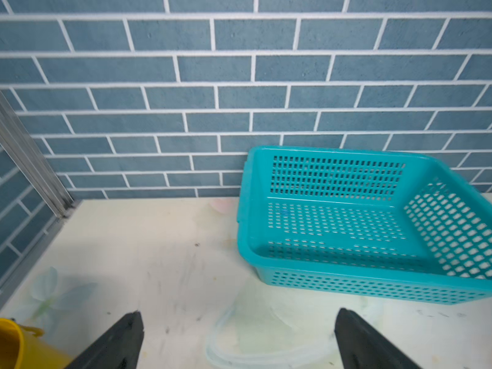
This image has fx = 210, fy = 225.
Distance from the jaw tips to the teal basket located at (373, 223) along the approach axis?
approximately 27.7 centimeters

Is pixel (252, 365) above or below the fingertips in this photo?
below

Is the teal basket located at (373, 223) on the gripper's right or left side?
right

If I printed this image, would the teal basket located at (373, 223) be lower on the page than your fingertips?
no

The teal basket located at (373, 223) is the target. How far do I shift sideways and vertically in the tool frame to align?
26.3 centimeters right, then 13.9 centimeters down

